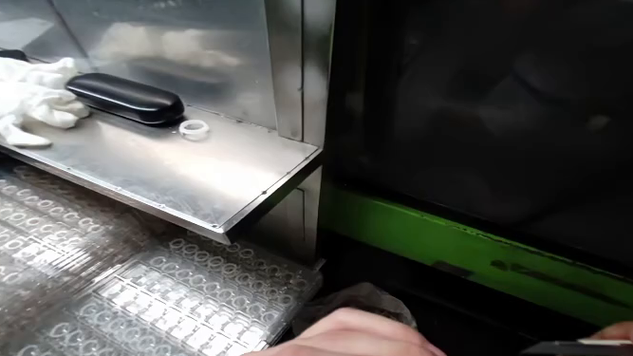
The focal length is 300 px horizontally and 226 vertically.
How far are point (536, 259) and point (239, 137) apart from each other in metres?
0.535

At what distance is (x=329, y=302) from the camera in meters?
0.810

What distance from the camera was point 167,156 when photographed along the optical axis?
30.0cm

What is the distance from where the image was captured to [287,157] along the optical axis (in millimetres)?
302

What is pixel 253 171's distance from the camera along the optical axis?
11.01 inches

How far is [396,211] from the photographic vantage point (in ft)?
1.777

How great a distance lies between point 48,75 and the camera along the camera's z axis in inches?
14.71

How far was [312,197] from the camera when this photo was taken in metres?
0.383

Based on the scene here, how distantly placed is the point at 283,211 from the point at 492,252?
39.4cm

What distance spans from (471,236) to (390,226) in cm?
15.2

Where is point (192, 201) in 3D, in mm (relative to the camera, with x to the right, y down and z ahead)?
(-98, 26, 244)

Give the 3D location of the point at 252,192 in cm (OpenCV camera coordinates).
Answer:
(-5.3, 1.7, 25.4)

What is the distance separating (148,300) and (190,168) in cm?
39.5

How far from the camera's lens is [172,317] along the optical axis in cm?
46.0

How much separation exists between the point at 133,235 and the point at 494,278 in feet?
2.409

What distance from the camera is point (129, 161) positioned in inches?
11.43

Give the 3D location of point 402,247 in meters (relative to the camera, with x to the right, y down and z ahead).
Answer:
(0.188, 0.198, 0.608)
